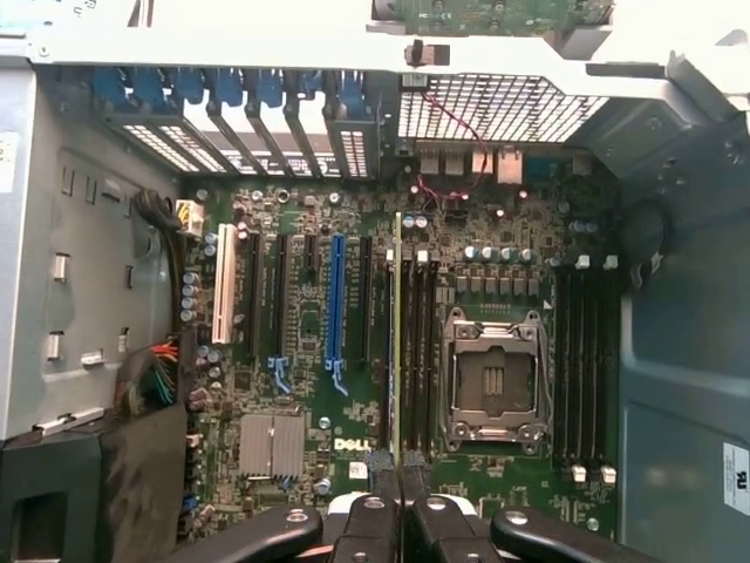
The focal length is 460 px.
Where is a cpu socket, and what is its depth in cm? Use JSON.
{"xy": [493, 366], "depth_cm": 33.2}
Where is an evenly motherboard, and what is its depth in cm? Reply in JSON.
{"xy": [443, 313], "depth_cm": 33.6}
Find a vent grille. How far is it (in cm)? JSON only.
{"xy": [506, 108], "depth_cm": 26.1}
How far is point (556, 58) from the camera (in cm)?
20.1
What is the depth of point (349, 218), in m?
0.34
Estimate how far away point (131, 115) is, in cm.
24.1
